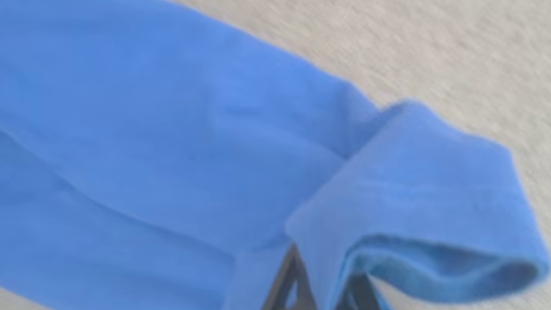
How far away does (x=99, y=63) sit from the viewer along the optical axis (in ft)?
0.658

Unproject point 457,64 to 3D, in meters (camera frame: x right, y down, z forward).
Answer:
(0.079, -0.039, 0.186)

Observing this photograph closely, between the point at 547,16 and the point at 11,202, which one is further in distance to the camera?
the point at 11,202

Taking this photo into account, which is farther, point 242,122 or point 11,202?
point 11,202

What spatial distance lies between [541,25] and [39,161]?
0.235 meters

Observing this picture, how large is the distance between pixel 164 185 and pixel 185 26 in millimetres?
70

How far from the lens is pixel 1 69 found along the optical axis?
20.6 cm

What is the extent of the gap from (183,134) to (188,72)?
0.026m

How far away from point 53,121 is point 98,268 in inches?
2.73

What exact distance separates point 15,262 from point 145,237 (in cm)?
6.9

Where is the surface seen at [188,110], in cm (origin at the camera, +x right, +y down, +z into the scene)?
(-3.7, -1.8, 18.9)

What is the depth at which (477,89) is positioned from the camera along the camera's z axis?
0.182m

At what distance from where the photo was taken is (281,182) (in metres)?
0.176

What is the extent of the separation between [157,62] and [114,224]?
7.5 cm

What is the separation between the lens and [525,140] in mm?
175

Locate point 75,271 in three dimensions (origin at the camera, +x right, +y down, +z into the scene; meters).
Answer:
(-0.093, 0.055, 0.198)

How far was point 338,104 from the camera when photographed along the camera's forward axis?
7.10 inches

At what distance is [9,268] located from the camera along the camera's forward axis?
20.6 cm

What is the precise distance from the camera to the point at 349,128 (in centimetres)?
17.4

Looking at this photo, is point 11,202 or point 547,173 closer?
point 547,173

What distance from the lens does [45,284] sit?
0.660ft
